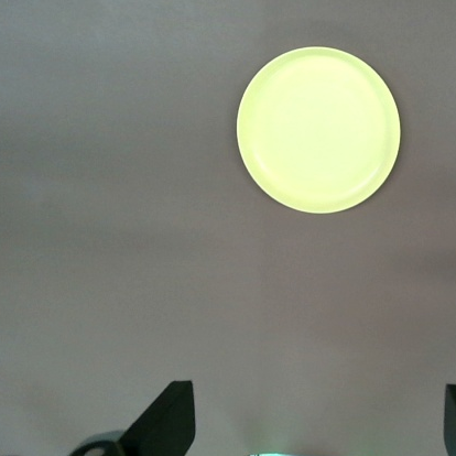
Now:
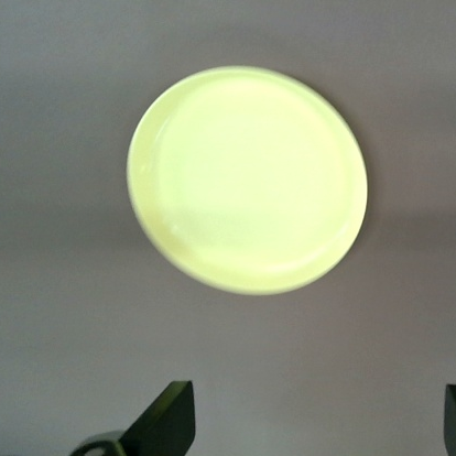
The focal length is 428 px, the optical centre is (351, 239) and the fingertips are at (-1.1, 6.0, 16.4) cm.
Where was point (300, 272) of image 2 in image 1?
[337, 200]
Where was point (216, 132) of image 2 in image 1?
[301, 91]
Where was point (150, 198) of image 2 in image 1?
[246, 135]
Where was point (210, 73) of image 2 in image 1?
[307, 49]
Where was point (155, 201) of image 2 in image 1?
[249, 137]
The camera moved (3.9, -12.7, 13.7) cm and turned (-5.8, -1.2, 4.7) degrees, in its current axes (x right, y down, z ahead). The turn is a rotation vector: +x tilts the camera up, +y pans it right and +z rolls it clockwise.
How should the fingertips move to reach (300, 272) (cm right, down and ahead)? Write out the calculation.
Match in image 1: (337, 200)
Lens distortion: small
Without the rotation = (337, 200) rotated by (5.8, 1.2, -4.7) degrees = (341, 157)
Shift in y = 157 - 272 = -115 px
Pixels from centre = 157 - 239 = -82 px
Depth = (focal length × move down - pixels from centre × move ahead) / shift = (428 × (-12.7) - (-82) × 13.7) / (-115) = (-5435.6 - (-1123.4)) / (-115) = -4312.2 / (-115) = 37.5 cm
Right of the camera = (x - centre x) × depth / focal length = (300 - 351) × 37.5 / 428 = -4.5 cm
Down from the camera = (y - centre y) × depth / focal length = (272 - 239) × 37.5 / 428 = 2.9 cm
From the fingertips = (right, down, depth) - fingertips = (-4.5, 2.9, 37.5) - (-1.1, 6.0, 16.4) = (-3.4, -3.1, 21.1) cm
Between the fingers? no
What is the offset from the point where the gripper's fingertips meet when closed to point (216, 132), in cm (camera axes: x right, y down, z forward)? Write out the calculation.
Match in image 1: (301, 91)
Lens distortion: small
Without the rotation = (301, 91) rotated by (5.8, 1.2, -4.7) degrees = (294, 46)
Shift in y = 46 - 132 = -86 px
Pixels from centre = 46 - 239 = -193 px
Depth = (focal length × move down - pixels from centre × move ahead) / shift = (428 × (-12.7) - (-193) × 13.7) / (-86) = (-5435.6 - (-2644.1)) / (-86) = -2791.5 / (-86) = 32.5 cm
Right of the camera = (x - centre x) × depth / focal length = (216 - 351) × 32.5 / 428 = -10.3 cm
Down from the camera = (y - centre y) × depth / focal length = (132 - 239) × 32.5 / 428 = -8.1 cm
From the fingertips = (right, down, depth) - fingertips = (-10.3, -8.1, 32.5) - (-1.1, 6.0, 16.4) = (-9.2, -14.1, 16.1) cm
Between the fingers? no
